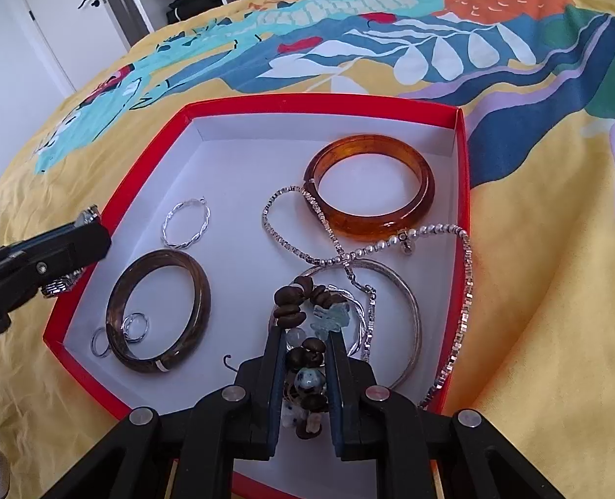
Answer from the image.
**Question:** From the camera, how far is the spot at (85, 304)?
**Answer:** about 6.2in

**Question:** From the camera, how far is the spot at (91, 185)?
**Answer:** about 10.7in

**Question:** From the camera, how far is the spot at (80, 82)?
**Answer:** about 59.7in

**Question:** From the camera, how far is the spot at (119, 34)?
**Answer:** about 46.1in

**Question:** From the camera, how far is the spot at (124, 316)?
**Answer:** about 6.4in

**Question:** From the camera, how far is the spot at (371, 268)?
**Answer:** about 5.7in

**Question:** Depth to the spot at (158, 113), please.
**Answer:** about 12.4in

**Question:** I need the actual distance from the spot at (158, 113) to the spot at (80, 82), not the on-screen one.
**Answer:** about 87.4in

